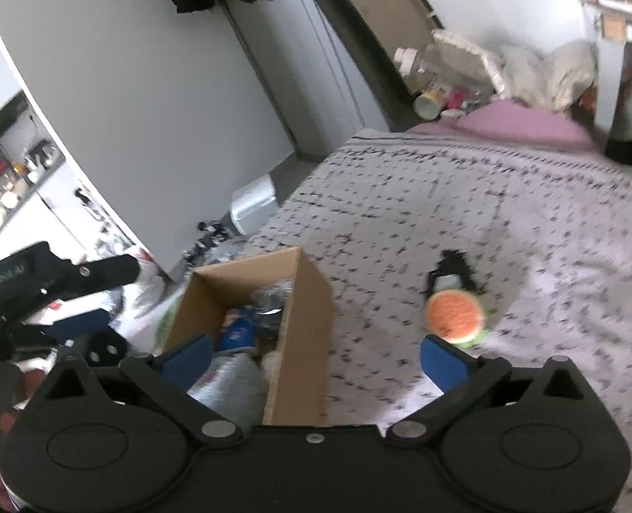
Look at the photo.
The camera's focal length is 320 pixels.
the point at (311, 309) depth estimate (centimetres) = 31
the point at (480, 102) depth (from camera) (centimetres) = 56
the point at (429, 101) rearward offset from the point at (321, 452) (centimetres) = 60
the point at (480, 102)–the point at (311, 309) distance (centimetres) = 57
the point at (367, 169) camera range (centimetres) = 54
the point at (159, 288) depth value (centimetres) = 135
